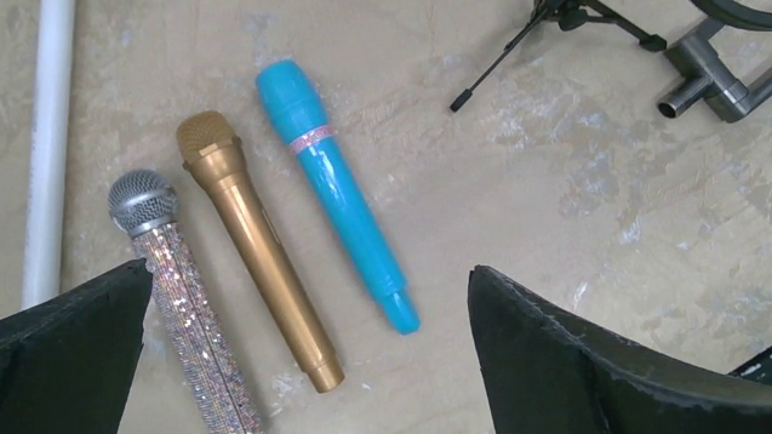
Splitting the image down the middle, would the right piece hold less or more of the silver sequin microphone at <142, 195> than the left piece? Less.
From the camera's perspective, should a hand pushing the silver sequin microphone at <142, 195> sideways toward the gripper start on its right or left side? Left.
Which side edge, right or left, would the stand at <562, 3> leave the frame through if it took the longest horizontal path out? Left.
